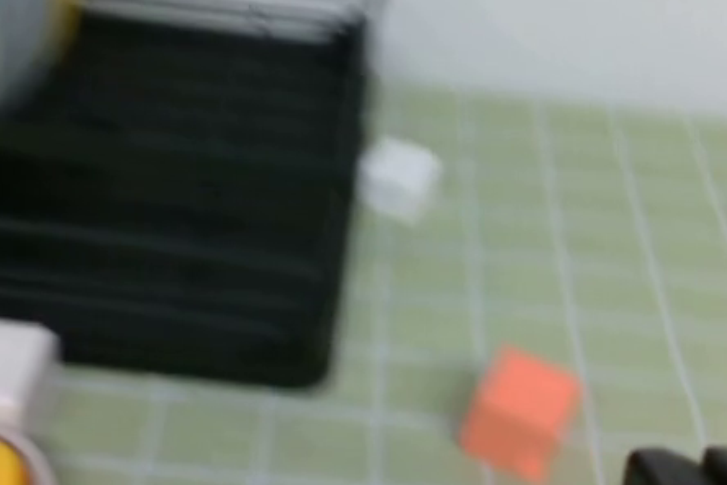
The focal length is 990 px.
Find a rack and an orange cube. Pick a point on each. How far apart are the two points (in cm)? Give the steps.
Rack: at (154, 208), depth ≈ 53.8 cm
Orange cube: at (524, 403), depth ≈ 42.9 cm
Offset across the image ≈ 19.7 cm
Depth offset = 53.8 - 42.9 = 10.9 cm
Straight-line distance = √(offset across the image² + depth offset²) = √(19.7² + 10.9²) = 22.5 cm
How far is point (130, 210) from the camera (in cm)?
53.5
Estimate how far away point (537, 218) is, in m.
0.586
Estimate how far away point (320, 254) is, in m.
0.440
